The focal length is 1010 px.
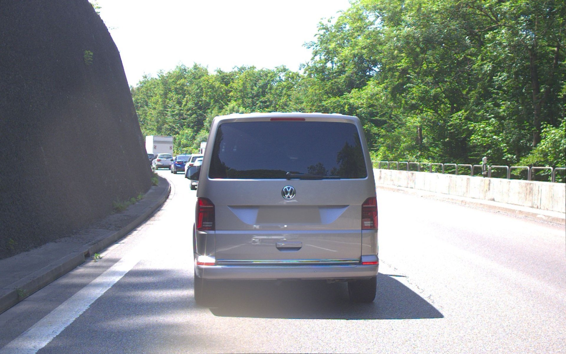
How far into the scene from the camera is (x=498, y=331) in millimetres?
9050

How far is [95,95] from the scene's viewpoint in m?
25.4

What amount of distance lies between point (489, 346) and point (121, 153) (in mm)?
20418

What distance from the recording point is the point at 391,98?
2654 inches

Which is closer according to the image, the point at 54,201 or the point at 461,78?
the point at 54,201

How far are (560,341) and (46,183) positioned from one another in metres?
10.0

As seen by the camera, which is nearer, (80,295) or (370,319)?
(370,319)

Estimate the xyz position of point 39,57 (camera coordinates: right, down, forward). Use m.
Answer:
(-4.52, -2.15, 18.88)

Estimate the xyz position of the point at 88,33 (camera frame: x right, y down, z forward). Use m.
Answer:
(-5.29, -3.81, 27.78)

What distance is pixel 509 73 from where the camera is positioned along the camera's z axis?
1906 inches

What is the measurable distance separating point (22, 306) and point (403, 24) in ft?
156

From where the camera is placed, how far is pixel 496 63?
46.6m

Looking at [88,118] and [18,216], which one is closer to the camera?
[18,216]

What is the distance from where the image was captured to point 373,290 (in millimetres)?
9911

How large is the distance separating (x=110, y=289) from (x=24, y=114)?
18.0 ft

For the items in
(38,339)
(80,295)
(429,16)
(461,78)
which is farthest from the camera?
(461,78)

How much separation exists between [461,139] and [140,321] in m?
52.7

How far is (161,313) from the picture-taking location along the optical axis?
993 cm

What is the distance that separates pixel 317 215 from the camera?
9385mm

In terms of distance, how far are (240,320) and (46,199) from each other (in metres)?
7.35

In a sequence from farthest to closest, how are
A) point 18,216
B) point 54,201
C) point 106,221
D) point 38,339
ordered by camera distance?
point 106,221 > point 54,201 > point 18,216 > point 38,339

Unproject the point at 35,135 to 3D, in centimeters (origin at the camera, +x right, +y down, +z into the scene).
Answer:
(-408, -63, 1675)

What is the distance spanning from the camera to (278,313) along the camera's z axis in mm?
9948
